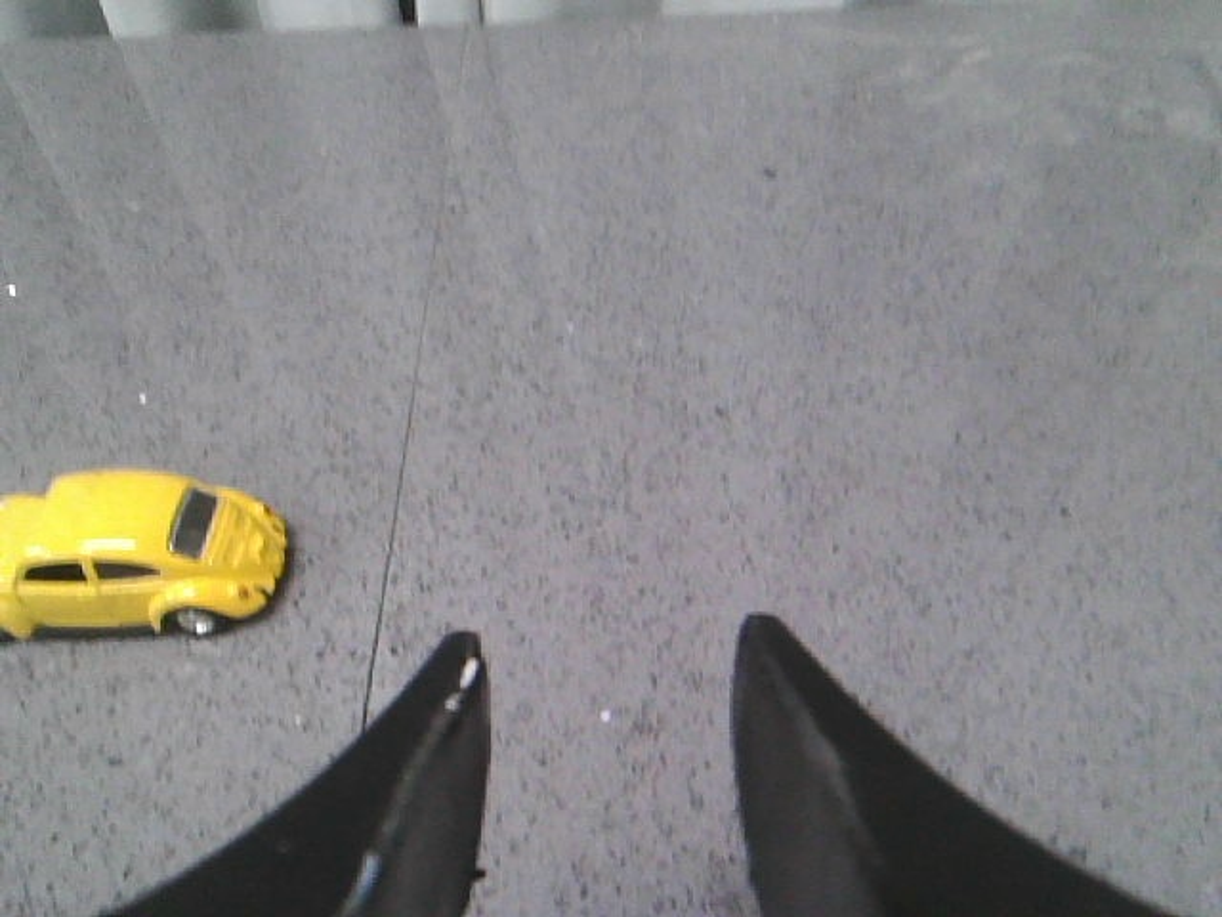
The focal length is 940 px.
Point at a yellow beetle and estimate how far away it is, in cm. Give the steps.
Pixel: (121, 549)
Edges: (141, 469), (144, 626)
Span in the image = sqrt((144 - 141)^2 + (626 - 469)^2) = 157 px
True span: about 5.0 cm
Depth = focal length * true span / span in the image = 940 * 5.0 / 157 = 29.9 cm
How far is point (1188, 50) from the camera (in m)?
0.572
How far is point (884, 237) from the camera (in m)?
0.449
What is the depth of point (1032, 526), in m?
0.329
